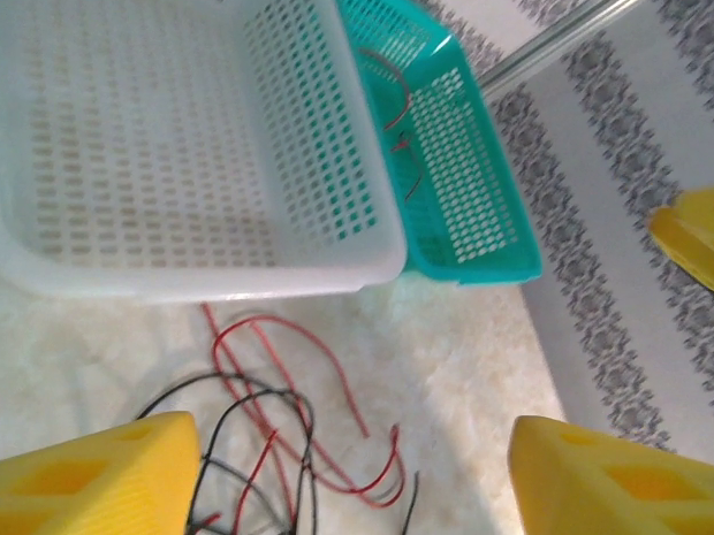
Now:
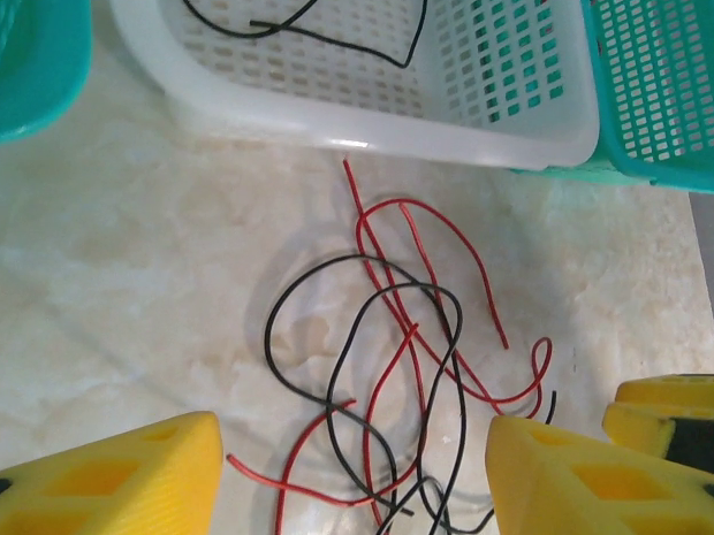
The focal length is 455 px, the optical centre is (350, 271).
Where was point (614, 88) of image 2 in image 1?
[438, 200]
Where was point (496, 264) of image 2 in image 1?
[351, 361]
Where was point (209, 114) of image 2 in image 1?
[48, 294]
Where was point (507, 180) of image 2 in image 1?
hidden
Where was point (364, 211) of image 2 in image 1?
[220, 332]
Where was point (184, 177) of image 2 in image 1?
[38, 325]
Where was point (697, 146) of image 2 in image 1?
[502, 243]
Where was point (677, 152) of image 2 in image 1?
[491, 248]
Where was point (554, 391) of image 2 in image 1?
[417, 471]
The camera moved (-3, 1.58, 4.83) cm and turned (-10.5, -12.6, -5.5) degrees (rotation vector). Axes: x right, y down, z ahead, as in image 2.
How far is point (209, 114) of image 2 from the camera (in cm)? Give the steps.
Same point in image 1: (48, 294)
Lens distortion: small
Corrected for the turn = (48, 294) rotated by (10.5, 12.6, 5.5) degrees = (176, 190)
Parallax in y = 190 - 114 = 76 px
Pixels from centre = 190 - 271 = -81 px
Depth = (focal length * move down - pixels from centre * move ahead) / parallax = (455 * 1.58 - (-81) * 4.83) / 76 = (718.9 - (-391.23)) / 76 = 1110.13 / 76 = 14.6 cm
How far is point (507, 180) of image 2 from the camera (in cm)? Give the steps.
Same point in image 1: hidden, so can't triangulate
Depth by eye ≈ 38.6 cm
